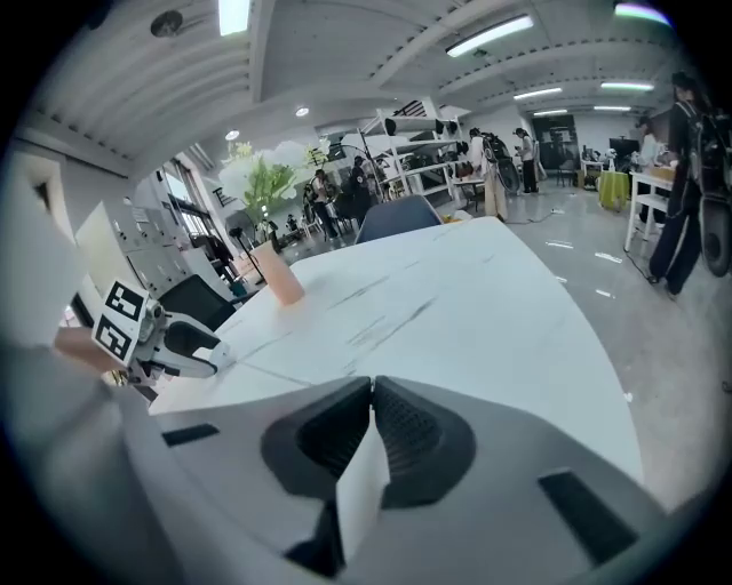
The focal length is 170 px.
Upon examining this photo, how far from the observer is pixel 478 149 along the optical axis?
178.5 cm

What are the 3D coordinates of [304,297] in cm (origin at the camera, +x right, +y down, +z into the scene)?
(-14.4, 1.4, 34.7)

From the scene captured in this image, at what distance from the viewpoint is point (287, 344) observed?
9.09 inches

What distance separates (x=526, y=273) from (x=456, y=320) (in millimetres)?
123

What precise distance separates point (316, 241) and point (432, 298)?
4.021m

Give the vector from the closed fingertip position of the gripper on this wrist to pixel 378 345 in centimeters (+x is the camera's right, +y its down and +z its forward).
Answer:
(1.2, 0.5, 7.0)

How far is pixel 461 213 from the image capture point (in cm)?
213.3

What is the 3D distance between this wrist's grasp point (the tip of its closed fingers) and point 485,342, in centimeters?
11.0

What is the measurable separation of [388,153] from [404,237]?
264.7 centimetres

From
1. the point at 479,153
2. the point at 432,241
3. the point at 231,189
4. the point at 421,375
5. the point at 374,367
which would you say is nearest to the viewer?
the point at 421,375

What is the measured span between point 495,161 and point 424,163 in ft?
3.721

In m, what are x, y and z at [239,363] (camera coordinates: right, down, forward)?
(-0.217, 0.118, 0.226)

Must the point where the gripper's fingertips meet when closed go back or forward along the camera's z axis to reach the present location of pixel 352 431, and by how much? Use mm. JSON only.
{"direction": "back", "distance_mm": 31}

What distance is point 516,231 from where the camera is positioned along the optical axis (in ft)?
6.057

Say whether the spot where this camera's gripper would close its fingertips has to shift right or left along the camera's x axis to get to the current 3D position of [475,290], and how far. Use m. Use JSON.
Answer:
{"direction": "right", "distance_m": 0.130}

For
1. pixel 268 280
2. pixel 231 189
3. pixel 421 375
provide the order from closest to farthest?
pixel 421 375 → pixel 231 189 → pixel 268 280

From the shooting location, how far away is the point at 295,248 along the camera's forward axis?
12.683ft

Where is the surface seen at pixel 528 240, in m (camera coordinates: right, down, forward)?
(1.829, -0.595, 1.579)

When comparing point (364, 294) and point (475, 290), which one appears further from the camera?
point (364, 294)

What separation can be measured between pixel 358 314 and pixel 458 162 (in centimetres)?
385.8

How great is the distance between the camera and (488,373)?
111mm

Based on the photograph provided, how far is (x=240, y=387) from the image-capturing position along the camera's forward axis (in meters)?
0.180

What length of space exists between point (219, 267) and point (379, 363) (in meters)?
3.486

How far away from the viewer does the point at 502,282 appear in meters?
0.183

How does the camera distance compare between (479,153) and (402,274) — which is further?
(479,153)

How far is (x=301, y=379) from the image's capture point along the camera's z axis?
6.60 inches

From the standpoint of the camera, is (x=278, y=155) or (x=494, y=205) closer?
(x=278, y=155)
